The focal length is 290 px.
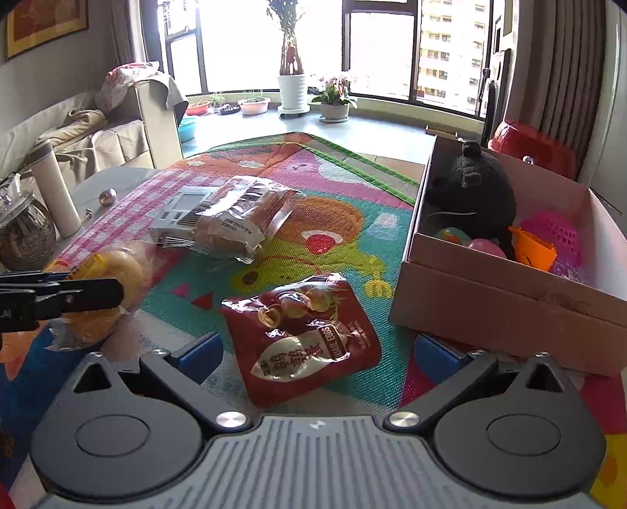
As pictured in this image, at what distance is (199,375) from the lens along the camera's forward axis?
0.101 meters

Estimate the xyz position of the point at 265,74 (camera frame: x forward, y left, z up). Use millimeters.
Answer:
(2876, 559, 2063)

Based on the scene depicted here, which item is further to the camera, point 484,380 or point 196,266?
point 196,266

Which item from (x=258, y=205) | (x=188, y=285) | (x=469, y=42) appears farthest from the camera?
(x=469, y=42)

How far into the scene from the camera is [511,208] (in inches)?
8.03

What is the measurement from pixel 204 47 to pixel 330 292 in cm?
405.5

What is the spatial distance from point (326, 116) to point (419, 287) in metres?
2.633

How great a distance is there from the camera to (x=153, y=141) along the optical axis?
1.384 m

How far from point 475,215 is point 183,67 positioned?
439.4cm

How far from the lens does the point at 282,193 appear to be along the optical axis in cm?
25.7

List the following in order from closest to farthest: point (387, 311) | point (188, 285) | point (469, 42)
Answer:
1. point (387, 311)
2. point (188, 285)
3. point (469, 42)

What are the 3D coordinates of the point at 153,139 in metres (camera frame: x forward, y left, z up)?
(1.376, 0.891, 0.647)

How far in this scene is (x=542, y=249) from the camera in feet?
0.578

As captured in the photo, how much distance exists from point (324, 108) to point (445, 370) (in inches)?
106.07

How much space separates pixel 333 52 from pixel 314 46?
0.212 m

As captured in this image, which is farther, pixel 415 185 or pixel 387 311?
pixel 415 185

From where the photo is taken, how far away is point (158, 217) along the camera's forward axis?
24.9 cm

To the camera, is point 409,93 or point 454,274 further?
point 409,93

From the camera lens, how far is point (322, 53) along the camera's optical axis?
249.1cm

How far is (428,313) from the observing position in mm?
158

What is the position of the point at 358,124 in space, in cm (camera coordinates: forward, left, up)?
(240.0, -39.4, 115.4)

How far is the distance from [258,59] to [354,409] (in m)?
3.571

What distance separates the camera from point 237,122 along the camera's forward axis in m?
2.609
